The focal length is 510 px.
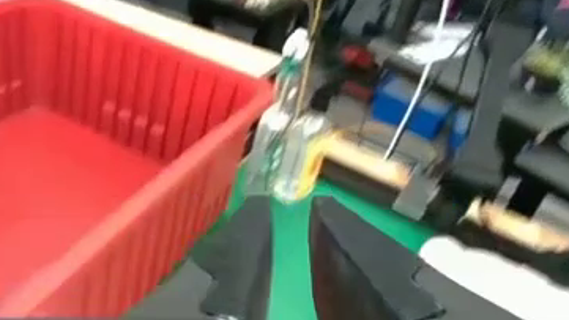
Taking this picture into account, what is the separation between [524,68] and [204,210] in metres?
0.870

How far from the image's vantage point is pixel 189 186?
1.832 feet

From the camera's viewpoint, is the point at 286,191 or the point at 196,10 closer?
the point at 286,191

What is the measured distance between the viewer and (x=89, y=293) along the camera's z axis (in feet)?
1.407

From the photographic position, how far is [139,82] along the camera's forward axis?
772mm

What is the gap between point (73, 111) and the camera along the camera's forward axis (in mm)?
842

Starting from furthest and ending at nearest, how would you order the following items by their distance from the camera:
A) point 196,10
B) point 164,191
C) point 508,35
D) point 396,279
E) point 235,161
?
1. point 196,10
2. point 508,35
3. point 235,161
4. point 164,191
5. point 396,279

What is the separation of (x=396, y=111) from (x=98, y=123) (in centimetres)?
254.0

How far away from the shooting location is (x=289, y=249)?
2.536 ft

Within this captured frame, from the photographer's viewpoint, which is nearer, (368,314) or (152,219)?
(368,314)

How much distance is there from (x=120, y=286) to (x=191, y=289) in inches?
18.45

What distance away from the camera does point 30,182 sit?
70.2cm

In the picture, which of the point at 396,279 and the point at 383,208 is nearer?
the point at 396,279

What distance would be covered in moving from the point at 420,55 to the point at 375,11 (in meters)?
2.611

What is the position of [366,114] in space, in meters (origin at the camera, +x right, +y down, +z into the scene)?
(0.492, -0.284, 3.183)

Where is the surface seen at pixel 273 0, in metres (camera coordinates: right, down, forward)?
(-0.053, -0.703, 2.221)

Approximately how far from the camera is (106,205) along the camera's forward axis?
708 millimetres

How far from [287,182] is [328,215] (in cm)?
75.4

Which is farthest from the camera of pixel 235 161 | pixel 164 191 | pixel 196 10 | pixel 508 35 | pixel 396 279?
pixel 196 10

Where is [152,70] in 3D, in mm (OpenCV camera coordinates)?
(-202, -137, 755)

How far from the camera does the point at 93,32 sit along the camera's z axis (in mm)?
763

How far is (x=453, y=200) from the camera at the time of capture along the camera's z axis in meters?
0.887

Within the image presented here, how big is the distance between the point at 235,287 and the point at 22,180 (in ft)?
2.407
